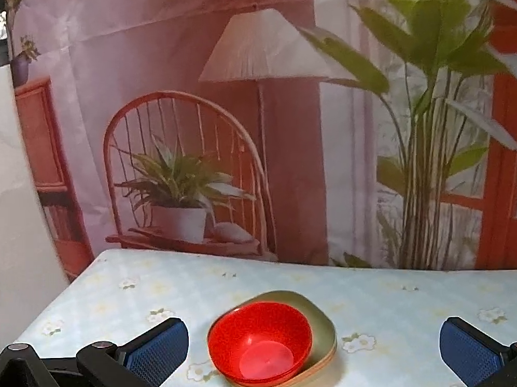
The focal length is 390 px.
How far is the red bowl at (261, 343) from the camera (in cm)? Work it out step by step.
Physical size ≈ 12.1 cm
Opposite edges: (207, 345), (311, 345)
Apparent size = 311 - 207 = 104 px
Distance from the camera = focal length × physical size / apparent size = 390 × 12.1 / 104 = 45.4 cm
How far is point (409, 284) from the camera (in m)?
0.62
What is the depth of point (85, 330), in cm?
54.1
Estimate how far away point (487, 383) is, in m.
0.07
